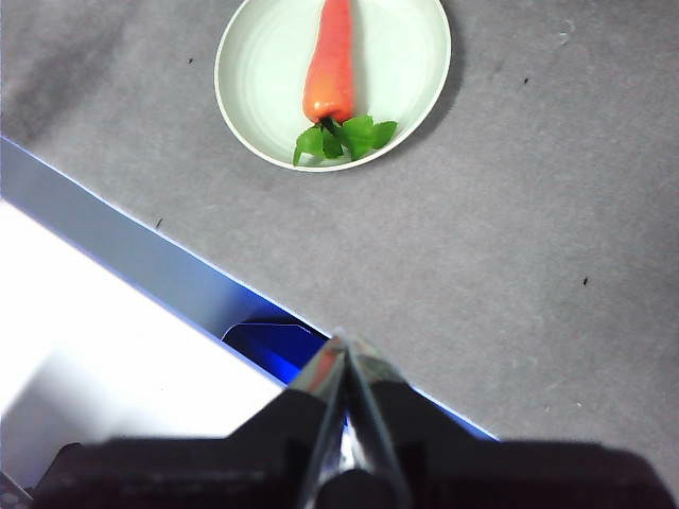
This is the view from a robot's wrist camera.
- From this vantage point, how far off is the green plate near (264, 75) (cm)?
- I'd estimate 43 cm.
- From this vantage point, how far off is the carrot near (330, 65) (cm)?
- I'd estimate 38 cm.
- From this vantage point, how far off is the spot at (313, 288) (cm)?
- I'd estimate 39 cm.
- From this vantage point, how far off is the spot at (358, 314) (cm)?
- I'd estimate 37 cm.
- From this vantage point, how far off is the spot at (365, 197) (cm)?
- I'd estimate 39 cm.
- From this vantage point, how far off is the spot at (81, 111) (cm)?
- I'd estimate 46 cm.
